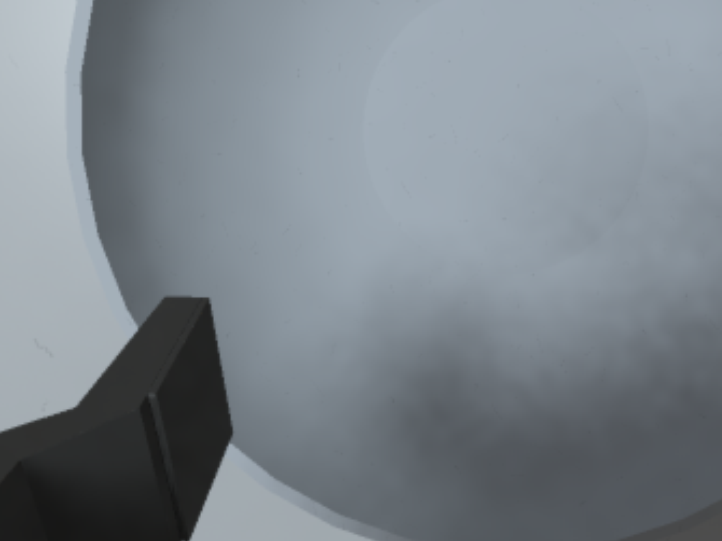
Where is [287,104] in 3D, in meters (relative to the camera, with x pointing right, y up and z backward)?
(-0.018, 0.042, -0.226)

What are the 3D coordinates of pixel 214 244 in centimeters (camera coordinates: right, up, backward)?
(-3.4, 0.6, -21.5)

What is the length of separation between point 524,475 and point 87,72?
0.14 m

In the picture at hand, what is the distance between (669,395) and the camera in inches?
8.58

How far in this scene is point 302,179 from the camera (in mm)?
231

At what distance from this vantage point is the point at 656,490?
7.96 inches

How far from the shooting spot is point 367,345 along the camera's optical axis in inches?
9.05

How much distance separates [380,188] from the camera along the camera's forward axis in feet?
0.77

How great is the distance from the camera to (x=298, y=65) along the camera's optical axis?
0.737ft

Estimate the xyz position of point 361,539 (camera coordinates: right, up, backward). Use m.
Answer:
(0.000, -0.078, -0.257)

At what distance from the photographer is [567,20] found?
224 millimetres

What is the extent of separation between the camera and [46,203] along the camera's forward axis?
243mm

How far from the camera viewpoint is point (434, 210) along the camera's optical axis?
23.5cm
